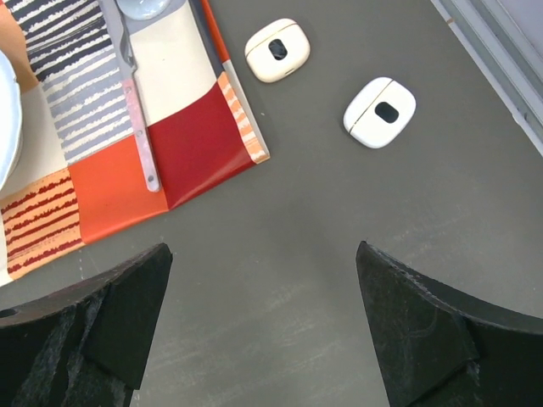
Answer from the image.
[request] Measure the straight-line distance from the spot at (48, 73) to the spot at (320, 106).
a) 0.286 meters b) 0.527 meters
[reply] a)
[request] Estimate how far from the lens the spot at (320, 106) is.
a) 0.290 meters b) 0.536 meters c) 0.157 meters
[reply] a)
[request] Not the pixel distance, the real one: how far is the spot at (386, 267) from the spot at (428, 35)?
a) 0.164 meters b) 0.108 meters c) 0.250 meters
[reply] c)
